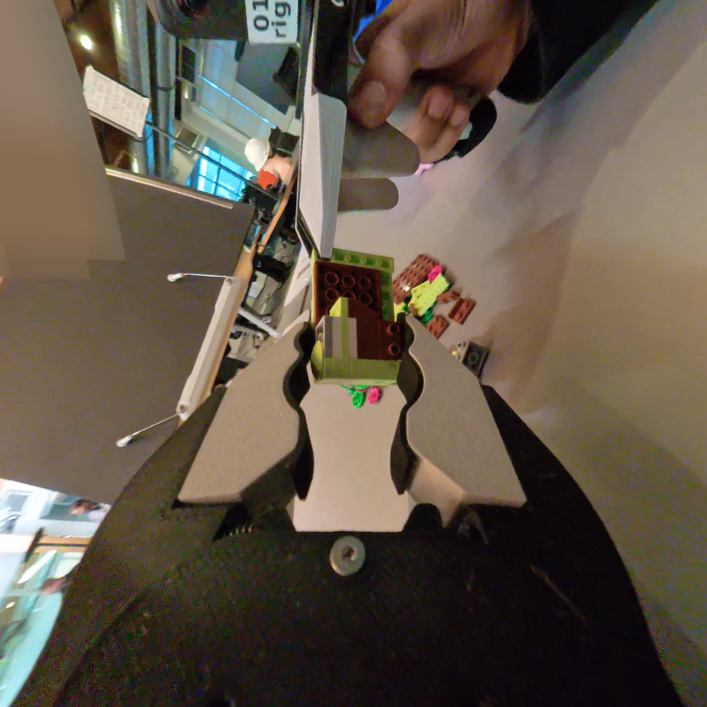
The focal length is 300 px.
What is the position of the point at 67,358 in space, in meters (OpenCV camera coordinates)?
(-0.388, 0.006, 0.403)

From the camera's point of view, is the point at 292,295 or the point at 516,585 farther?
the point at 292,295

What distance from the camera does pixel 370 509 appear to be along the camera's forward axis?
0.728 feet

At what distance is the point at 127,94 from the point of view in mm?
1776

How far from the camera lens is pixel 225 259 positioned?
0.45 metres

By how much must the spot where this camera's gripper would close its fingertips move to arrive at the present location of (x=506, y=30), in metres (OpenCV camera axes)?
(0.083, -0.160, 0.007)

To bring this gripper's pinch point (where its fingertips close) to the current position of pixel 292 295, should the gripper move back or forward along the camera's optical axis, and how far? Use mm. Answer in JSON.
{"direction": "forward", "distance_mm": 564}

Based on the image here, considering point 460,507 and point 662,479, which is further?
point 662,479

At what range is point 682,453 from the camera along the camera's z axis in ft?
0.32

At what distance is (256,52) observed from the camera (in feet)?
14.49

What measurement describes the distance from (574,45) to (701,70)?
64 mm

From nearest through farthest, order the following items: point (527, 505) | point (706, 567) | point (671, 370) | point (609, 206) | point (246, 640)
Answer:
1. point (246, 640)
2. point (527, 505)
3. point (706, 567)
4. point (671, 370)
5. point (609, 206)

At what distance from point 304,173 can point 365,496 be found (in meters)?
0.22

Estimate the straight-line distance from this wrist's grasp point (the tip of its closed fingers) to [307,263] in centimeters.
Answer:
58.4

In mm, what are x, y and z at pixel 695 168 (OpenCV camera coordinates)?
(138, -74, 120)

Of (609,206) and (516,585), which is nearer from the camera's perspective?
(516,585)

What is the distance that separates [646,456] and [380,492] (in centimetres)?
15.5

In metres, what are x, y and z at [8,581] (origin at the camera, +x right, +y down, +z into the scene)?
(-4.492, 2.968, 3.860)

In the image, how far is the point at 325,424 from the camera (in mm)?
335

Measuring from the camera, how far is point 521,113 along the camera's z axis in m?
0.22

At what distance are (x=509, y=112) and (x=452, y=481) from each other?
0.29 metres

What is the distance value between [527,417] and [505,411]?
7.4 cm

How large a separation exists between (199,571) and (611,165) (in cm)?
22.6

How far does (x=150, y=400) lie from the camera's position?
40.3cm

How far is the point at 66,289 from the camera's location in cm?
41.9

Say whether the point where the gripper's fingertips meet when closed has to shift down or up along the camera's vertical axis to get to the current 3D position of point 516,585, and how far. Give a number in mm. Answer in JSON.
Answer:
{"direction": "down", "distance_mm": 51}

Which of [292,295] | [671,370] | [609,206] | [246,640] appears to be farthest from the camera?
[292,295]
